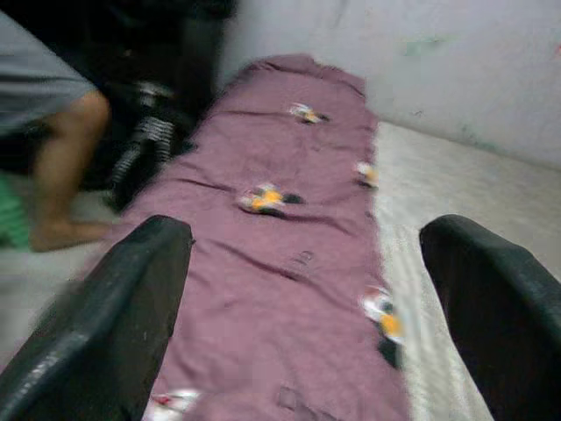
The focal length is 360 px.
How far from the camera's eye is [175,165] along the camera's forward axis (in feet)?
2.619

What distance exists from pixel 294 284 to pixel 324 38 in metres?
1.005

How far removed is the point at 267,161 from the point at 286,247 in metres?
0.292

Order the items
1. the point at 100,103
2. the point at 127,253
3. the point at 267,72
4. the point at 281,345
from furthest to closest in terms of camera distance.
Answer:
the point at 267,72 → the point at 100,103 → the point at 281,345 → the point at 127,253

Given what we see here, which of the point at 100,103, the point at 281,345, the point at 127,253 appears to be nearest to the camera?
the point at 127,253

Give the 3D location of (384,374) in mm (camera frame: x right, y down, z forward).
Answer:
(135, 221, 471)

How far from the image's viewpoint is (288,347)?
0.460 meters

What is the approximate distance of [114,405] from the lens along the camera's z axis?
6.2cm

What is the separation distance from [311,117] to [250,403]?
894 millimetres

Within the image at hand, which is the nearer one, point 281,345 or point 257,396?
point 257,396

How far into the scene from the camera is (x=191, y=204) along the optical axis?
26.61 inches

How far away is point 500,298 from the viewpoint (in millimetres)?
69

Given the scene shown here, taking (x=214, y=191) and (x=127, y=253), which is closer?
(x=127, y=253)

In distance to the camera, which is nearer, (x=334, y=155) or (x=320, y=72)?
(x=334, y=155)

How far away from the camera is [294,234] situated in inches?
26.11

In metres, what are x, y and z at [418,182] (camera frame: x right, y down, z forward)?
(0.383, -0.065, 1.003)

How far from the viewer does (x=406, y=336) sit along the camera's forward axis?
0.558 m

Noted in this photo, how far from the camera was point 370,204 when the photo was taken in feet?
2.692

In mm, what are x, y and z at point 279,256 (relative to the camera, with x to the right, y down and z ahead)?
(-4, 84, 602)

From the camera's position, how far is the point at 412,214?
0.855 meters

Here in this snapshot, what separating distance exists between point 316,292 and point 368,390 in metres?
0.157

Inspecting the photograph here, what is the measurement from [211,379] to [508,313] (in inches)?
16.09
